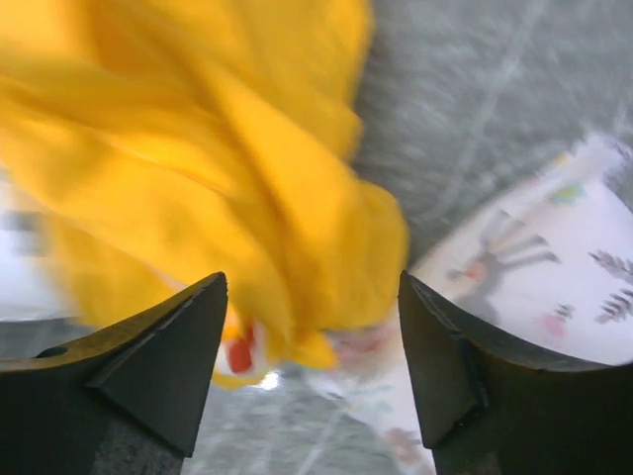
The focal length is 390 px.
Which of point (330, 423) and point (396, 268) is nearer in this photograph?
point (396, 268)

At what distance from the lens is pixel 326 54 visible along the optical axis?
266 mm

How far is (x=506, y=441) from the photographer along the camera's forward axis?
6.3cm

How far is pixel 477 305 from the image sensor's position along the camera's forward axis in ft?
0.919

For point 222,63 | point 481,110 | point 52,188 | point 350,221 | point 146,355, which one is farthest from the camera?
point 481,110

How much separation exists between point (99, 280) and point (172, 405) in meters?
0.131

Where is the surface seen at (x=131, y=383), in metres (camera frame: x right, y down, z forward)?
(-0.039, 0.030, 0.078)

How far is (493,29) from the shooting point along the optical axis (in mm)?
387

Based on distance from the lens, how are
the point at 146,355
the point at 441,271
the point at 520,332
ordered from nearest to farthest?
the point at 146,355
the point at 520,332
the point at 441,271

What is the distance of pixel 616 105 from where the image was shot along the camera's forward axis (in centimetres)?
37.1

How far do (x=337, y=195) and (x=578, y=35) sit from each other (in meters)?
0.338

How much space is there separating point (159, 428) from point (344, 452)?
0.310m

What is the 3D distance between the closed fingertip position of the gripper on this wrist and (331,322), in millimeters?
121

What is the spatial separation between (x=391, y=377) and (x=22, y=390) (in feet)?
0.894

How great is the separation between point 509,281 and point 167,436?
249 mm

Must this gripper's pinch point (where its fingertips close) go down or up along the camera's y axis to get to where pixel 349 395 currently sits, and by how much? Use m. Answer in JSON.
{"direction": "down", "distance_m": 0.113}

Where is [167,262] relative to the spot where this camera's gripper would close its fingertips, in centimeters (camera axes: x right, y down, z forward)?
(-6.9, -0.6, 3.5)

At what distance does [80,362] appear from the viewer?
0.067 meters

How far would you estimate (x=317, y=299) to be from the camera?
0.820 ft

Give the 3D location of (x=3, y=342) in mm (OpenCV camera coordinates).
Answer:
(-324, 108, 387)

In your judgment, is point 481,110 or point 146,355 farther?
point 481,110

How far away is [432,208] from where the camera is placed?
1.220ft

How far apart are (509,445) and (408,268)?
1.008 feet

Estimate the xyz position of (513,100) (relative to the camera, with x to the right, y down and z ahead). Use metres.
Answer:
(0.185, -0.132, 0.378)

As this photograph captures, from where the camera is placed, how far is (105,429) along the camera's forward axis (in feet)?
0.227

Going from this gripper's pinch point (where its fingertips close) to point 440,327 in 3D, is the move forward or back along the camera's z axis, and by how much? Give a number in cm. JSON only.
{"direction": "back", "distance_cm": 5.5}

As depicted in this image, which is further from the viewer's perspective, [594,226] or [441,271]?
[441,271]
